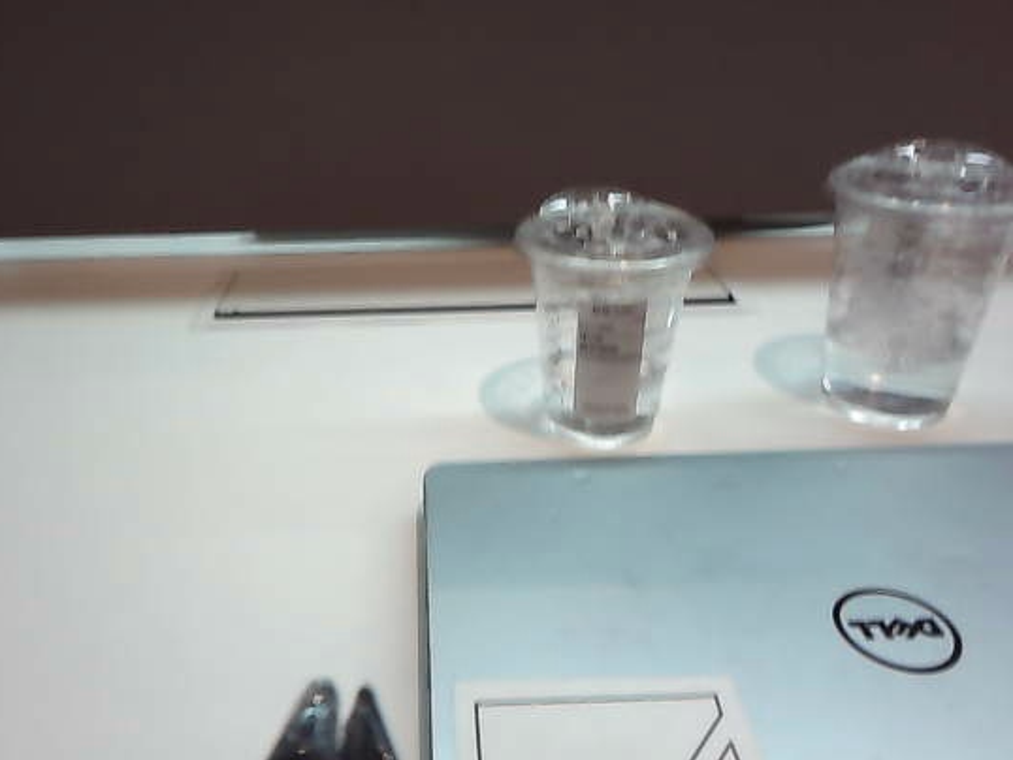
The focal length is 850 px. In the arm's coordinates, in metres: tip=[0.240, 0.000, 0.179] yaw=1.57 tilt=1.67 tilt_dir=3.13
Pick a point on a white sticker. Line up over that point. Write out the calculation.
White sticker: at (609, 749)
Spot straight below the gripper: below the image
Offset right in the image ≈ 0.057 m
Offset up in the image ≈ 0.124 m
Image right, in the arm's axes = (cos(yaw), sin(yaw)) = (cos(1.57), sin(1.57)) = (0.001, 1.000)
Image up, in the arm's axes = (-sin(yaw), cos(yaw)) = (-1.000, 0.001)
Move = offset right × image right + offset up × image up = 0.057 × (0.001, 1.000) + 0.124 × (-1.000, 0.001) = (-0.124, 0.057) m
Goal = tip + move = (0.240, 0.000) + (-0.124, 0.057) = (0.116, 0.057) m
Distance to move = √((-0.124)² + 0.057²) = 0.136 m
Lined up before moving (within 0.02 m)? 0.136 ≥ 0.02, so no
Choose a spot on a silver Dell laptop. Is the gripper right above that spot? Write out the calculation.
Silver Dell laptop: at (810, 599)
Spot straight below the gripper: below the image
Offset right in the image ≈ 0.142 m
Offset up in the image ≈ 0.186 m
Image right, in the arm's axes = (cos(yaw), sin(yaw)) = (cos(1.57), sin(1.57)) = (0.001, 1.000)
Image up, in the arm's axes = (-sin(yaw), cos(yaw)) = (-1.000, 0.001)
Move = offset right × image right + offset up × image up = 0.142 × (0.001, 1.000) + 0.186 × (-1.000, 0.001) = (-0.186, 0.142) m
Goal = tip + move = (0.240, 0.000) + (-0.186, 0.142) = (0.054, 0.142) m
Distance to move = √((-0.186)² + 0.142²) = 0.234 m
Lined up (within 0.02 m)? 0.234 ≥ 0.02, so no
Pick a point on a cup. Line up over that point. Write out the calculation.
Cup: at (612, 254)
Spot straight below the gripper: below the image
Offset right in the image ≈ 0.093 m
Offset up in the image ≈ 0.319 m
Image right, in the arm's axes = (cos(yaw), sin(yaw)) = (cos(1.57), sin(1.57)) = (0.001, 1.000)
Image up, in the arm's axes = (-sin(yaw), cos(yaw)) = (-1.000, 0.001)
Move = offset right × image right + offset up × image up = 0.093 × (0.001, 1.000) + 0.319 × (-1.000, 0.001) = (-0.319, 0.093) m
Goal = tip + move = (0.240, 0.000) + (-0.319, 0.093) = (-0.079, 0.093) m
Distance to move = √((-0.319)² + 0.093²) = 0.332 m
Lined up before moving (within 0.02 m)? 0.332 ≥ 0.02, so no
